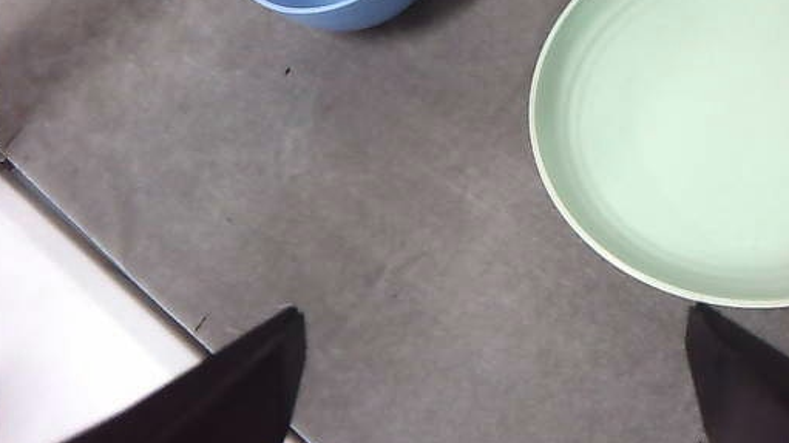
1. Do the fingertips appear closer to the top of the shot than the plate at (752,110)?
no
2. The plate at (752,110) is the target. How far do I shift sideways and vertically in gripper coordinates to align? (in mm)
124 mm right, then 27 mm down
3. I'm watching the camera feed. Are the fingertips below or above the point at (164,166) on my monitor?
below
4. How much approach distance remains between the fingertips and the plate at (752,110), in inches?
8.7 in
